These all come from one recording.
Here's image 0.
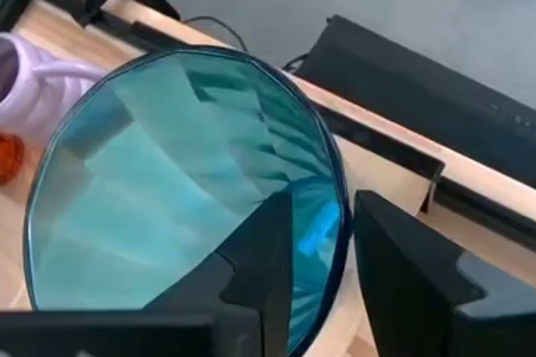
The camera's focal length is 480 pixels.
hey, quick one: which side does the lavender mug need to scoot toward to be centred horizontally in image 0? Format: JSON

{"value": "right"}

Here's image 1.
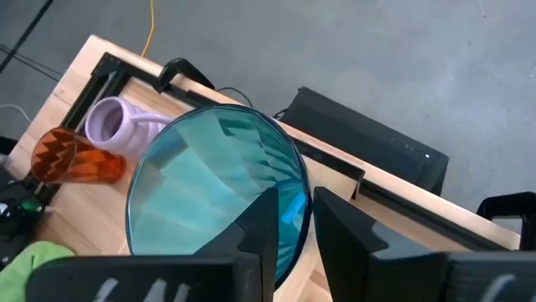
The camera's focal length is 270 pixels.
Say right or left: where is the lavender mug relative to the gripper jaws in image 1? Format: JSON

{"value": "left"}

